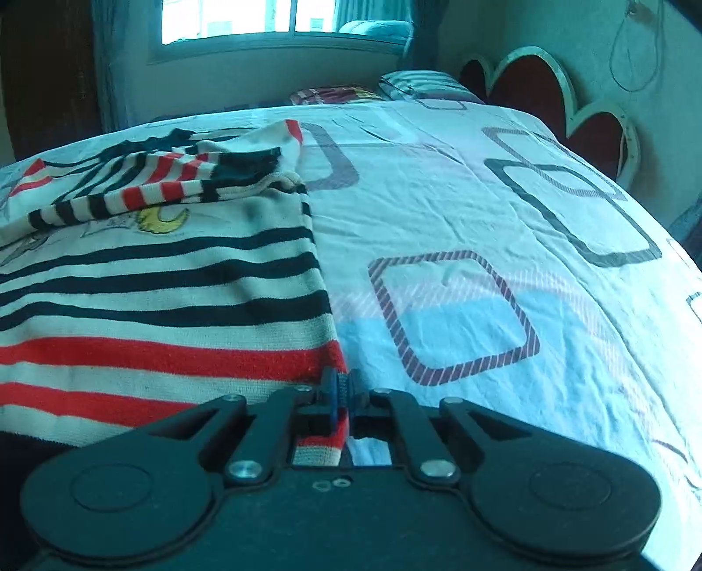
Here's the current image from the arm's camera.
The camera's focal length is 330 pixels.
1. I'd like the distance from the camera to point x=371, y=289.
Its depth is about 0.22 metres.
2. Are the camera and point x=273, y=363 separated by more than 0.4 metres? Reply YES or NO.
NO
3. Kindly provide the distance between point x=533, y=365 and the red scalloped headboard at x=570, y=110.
1.57 metres
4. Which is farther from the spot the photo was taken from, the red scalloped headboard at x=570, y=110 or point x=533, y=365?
The more distant is the red scalloped headboard at x=570, y=110.
